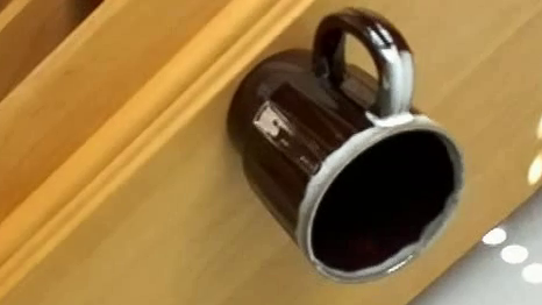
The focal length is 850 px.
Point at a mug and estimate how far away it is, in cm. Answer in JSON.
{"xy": [319, 155], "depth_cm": 33.0}
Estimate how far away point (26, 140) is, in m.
0.406
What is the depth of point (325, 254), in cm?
36.0
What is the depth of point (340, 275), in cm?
36.0
